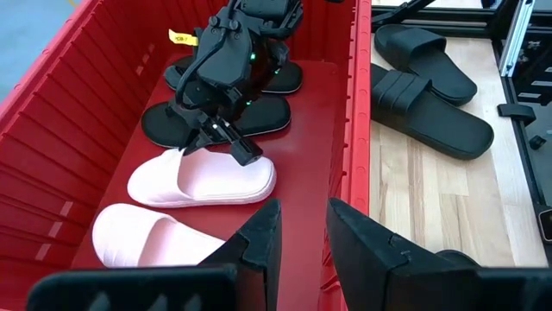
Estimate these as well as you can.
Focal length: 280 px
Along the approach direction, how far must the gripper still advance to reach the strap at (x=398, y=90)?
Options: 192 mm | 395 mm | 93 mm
395 mm
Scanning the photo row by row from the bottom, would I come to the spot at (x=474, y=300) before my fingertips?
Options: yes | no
yes
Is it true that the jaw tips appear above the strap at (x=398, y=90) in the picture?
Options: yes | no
no
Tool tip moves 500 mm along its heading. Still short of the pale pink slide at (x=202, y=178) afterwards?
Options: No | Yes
No
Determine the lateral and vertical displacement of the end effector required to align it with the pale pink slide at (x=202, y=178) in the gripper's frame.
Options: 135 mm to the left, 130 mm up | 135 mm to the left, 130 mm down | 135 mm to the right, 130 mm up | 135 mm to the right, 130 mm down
135 mm to the left, 130 mm down
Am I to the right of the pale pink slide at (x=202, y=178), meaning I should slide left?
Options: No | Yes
Yes
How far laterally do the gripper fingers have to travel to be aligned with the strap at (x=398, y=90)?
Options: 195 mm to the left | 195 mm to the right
195 mm to the right
